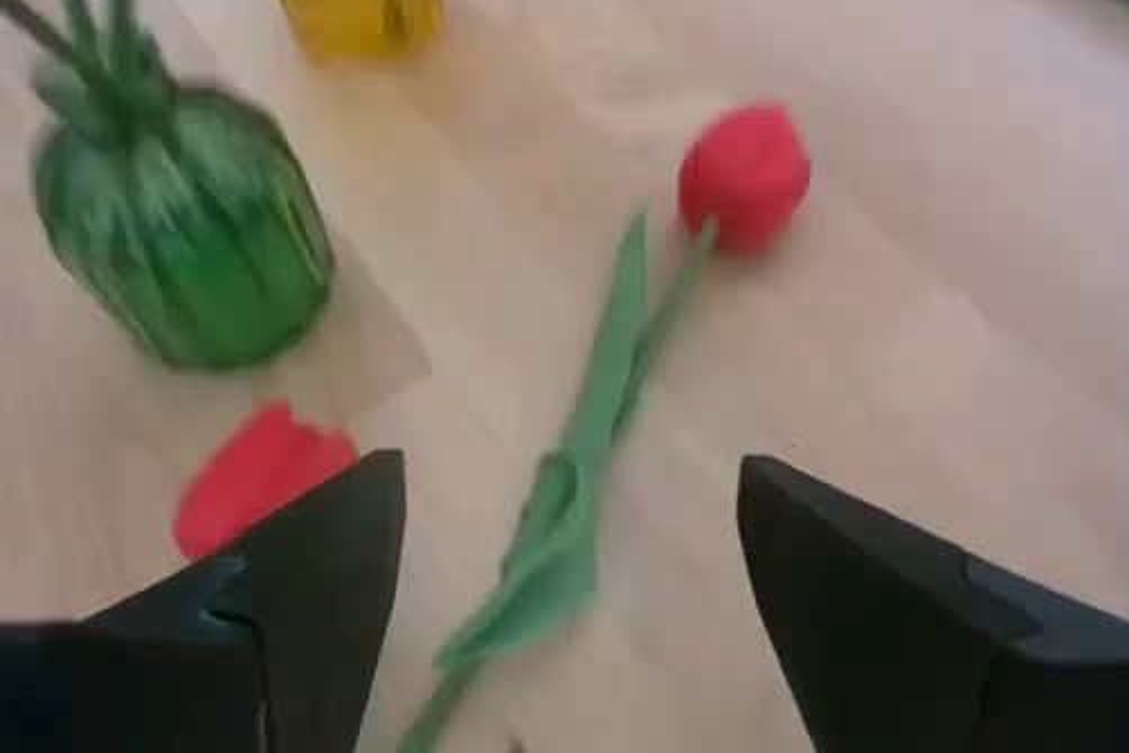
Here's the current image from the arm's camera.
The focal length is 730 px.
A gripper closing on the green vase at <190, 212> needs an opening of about 2.4 inches.
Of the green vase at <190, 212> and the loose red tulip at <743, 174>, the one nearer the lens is the green vase.
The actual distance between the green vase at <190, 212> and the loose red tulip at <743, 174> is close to 5.5 inches.
